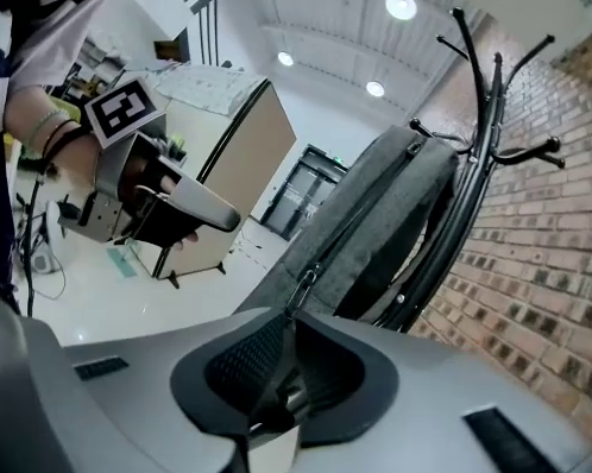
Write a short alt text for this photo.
A wide-angle gripper view of a backpack hanging on a coat rack beside a brick wall, with a person's arm holding another gripper device at the left.
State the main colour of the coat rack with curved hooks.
The coat rack is black.
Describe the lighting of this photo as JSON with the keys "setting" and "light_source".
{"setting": "indoor", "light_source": "bright round ceiling lights"}
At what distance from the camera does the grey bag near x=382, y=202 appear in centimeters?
14
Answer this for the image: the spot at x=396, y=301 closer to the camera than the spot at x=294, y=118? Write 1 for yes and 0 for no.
1
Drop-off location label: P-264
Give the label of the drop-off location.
The drop-off location is labelled P-264.
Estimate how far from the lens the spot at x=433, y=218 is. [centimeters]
19
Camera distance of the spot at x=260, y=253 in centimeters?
330
